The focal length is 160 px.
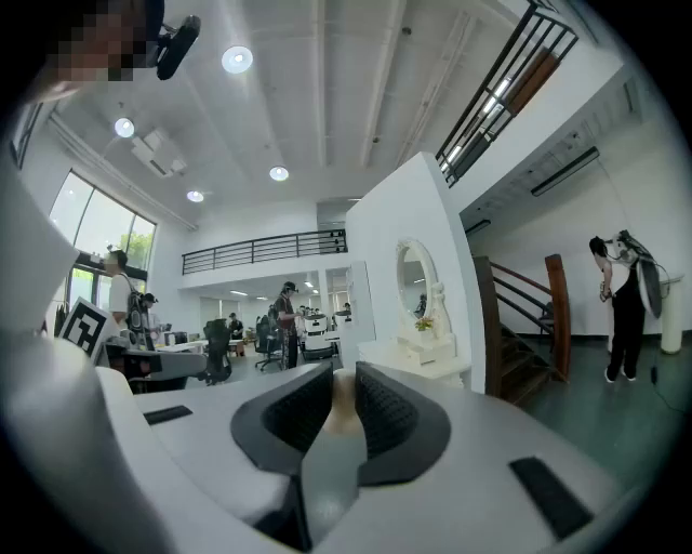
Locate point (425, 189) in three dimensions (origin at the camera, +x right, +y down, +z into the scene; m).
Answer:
(0.517, -0.589, 0.930)

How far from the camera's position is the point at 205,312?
4.95 metres

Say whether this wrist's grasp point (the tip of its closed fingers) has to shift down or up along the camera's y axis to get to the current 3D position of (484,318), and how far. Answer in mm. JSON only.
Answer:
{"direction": "down", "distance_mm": 158}

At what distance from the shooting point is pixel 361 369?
0.316 feet

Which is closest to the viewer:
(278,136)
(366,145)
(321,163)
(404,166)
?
(404,166)

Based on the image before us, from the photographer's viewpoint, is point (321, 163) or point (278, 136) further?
point (321, 163)

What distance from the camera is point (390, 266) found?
1.71m

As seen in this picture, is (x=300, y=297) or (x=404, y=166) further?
(x=300, y=297)

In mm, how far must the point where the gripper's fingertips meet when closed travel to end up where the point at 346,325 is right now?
3887

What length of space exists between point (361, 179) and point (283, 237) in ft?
11.82

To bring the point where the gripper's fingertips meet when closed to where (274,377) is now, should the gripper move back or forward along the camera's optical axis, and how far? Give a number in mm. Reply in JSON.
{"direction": "back", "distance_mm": 27}

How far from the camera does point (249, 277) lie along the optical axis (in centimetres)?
460.4

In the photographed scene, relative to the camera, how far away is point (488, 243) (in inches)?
111.35

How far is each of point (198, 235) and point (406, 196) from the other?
7.11 metres

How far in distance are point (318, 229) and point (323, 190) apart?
4.938 ft

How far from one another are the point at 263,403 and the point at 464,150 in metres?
3.64

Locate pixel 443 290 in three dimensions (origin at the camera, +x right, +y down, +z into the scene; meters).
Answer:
(0.579, 0.066, 0.886)

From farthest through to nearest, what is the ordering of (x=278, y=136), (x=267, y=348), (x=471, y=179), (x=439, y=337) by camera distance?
(x=278, y=136) → (x=267, y=348) → (x=471, y=179) → (x=439, y=337)

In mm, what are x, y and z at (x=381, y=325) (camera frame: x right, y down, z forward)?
(493, 655, 2259)

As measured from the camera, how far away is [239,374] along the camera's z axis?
269.0 cm

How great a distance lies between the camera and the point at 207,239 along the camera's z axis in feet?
15.57

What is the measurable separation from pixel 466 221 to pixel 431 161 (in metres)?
2.77

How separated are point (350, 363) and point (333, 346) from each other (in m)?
1.28

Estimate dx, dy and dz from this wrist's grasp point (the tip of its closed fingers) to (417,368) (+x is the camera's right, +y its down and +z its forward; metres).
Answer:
(0.375, 0.407, 0.636)

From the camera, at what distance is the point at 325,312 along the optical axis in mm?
4582

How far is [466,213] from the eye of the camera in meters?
2.54

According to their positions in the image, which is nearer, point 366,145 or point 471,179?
point 471,179
